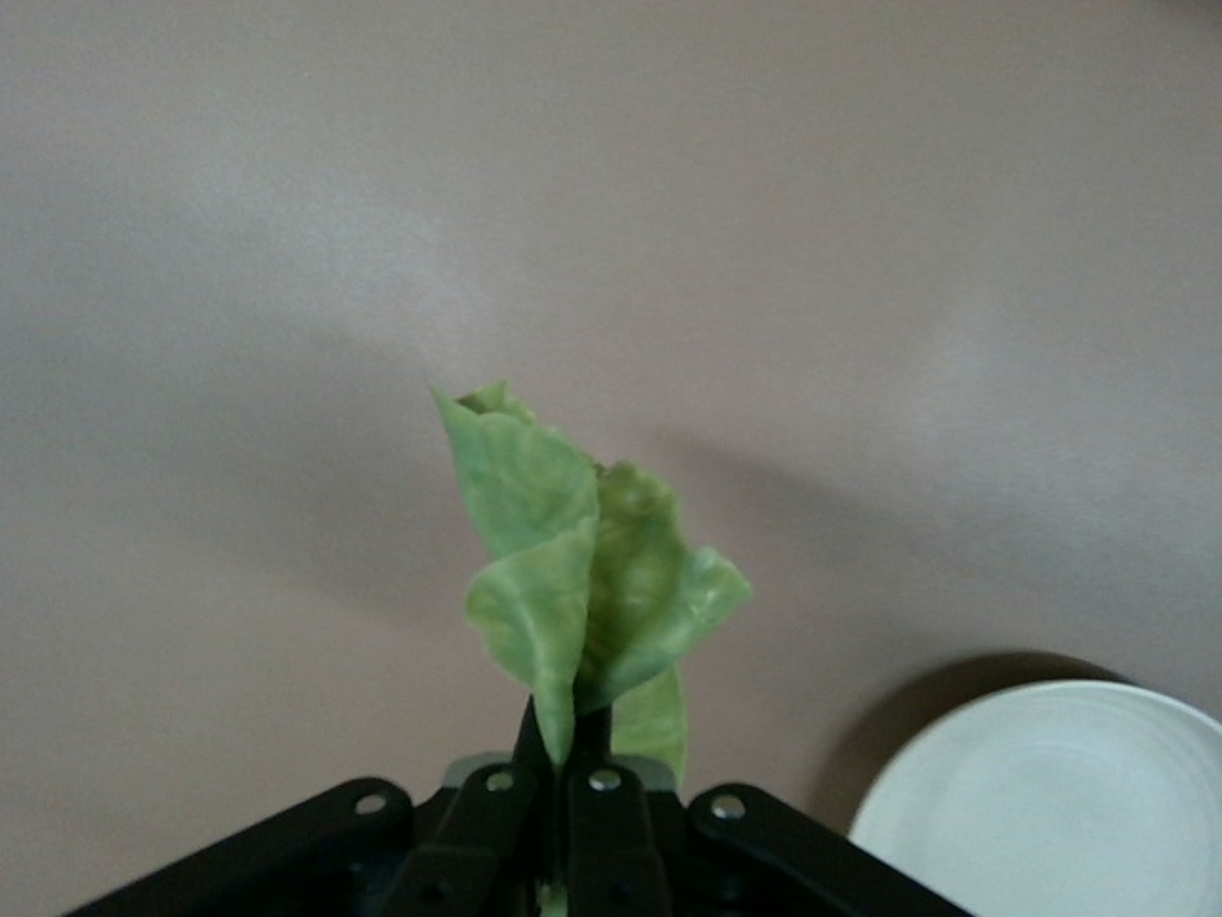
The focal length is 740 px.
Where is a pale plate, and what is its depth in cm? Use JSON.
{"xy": [1054, 797], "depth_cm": 33.9}
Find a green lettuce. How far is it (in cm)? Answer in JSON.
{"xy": [592, 597], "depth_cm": 14.3}
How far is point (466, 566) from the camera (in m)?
0.343
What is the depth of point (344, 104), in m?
0.318
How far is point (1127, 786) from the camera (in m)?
0.336
